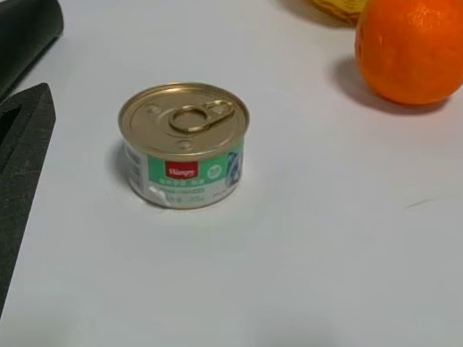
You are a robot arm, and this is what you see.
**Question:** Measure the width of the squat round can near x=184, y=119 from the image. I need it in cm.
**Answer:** 5.8

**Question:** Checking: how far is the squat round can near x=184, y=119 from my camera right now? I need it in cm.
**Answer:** 29.7

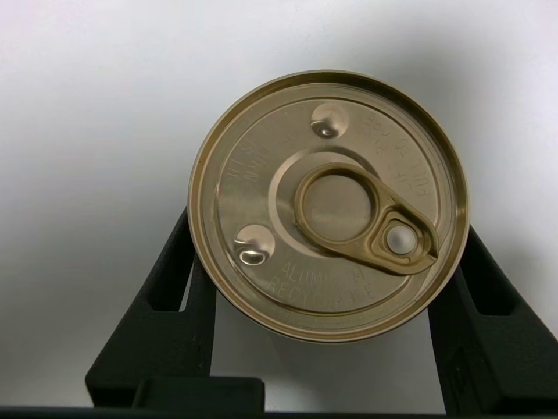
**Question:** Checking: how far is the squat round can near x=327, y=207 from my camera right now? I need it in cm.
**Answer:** 9.2

